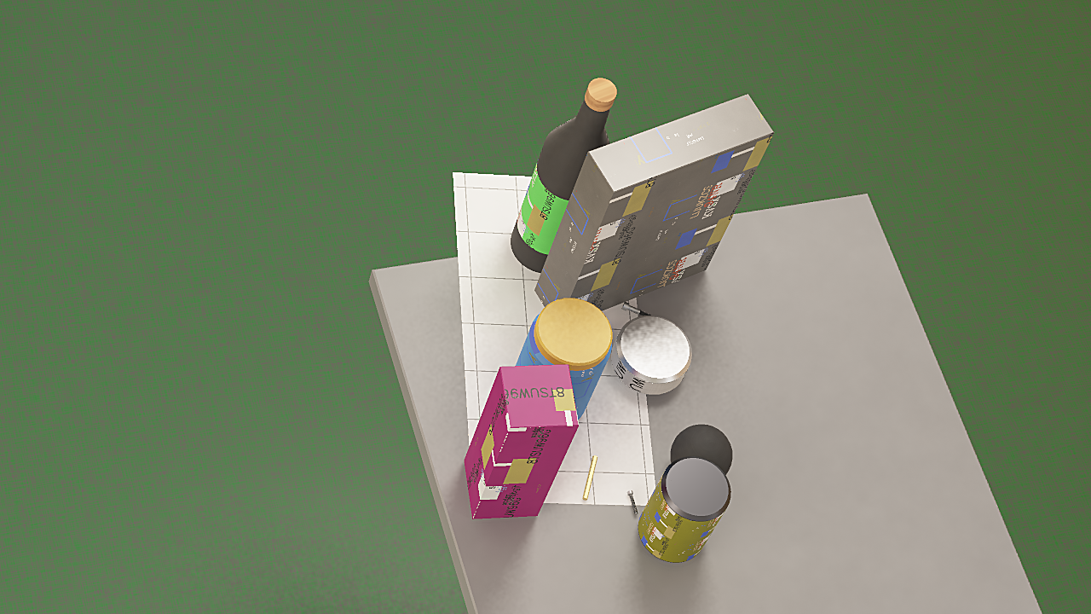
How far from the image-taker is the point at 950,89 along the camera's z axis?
12.896 ft

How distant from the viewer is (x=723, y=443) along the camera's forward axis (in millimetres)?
2558

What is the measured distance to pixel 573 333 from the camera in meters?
2.491

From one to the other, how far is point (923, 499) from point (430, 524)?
0.907m

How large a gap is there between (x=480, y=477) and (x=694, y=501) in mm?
221

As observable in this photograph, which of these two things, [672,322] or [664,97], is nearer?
[672,322]

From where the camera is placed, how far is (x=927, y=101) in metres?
3.908

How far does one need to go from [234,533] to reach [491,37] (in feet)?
3.142

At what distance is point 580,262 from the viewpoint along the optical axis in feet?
8.370

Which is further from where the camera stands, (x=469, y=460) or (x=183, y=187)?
(x=183, y=187)

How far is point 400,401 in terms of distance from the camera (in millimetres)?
3431

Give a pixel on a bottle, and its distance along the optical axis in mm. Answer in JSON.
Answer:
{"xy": [560, 175], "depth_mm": 2538}

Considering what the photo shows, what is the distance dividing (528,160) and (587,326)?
1.216 meters

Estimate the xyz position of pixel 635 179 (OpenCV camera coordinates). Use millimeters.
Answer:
(91, -129, 2442)

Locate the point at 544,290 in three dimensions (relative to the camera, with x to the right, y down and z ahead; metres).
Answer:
(-0.001, -0.018, 2.658)

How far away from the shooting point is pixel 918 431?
269.0cm

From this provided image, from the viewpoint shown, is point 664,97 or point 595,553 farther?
point 664,97

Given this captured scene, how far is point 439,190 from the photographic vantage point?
142.81 inches
